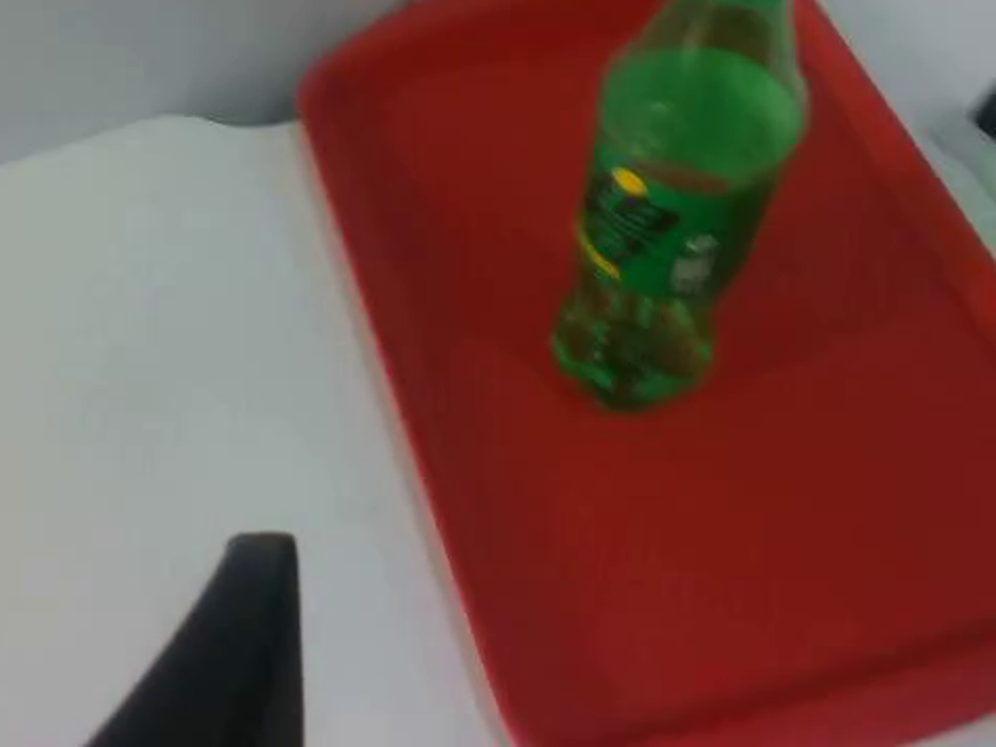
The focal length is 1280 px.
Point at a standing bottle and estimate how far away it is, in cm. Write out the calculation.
Location: (672, 224)
Opposite edges: (597, 101), (780, 175)
Size in pixels = √((780 - 597)² + (175 - 101)²) = 197 px
Actual size ≈ 5.9 cm
Distance = focal length × actual size / size in pixels = 1280 × 5.9 / 197 = 38.3 cm
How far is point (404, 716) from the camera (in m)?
0.46
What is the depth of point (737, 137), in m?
0.38
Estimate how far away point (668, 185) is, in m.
0.39
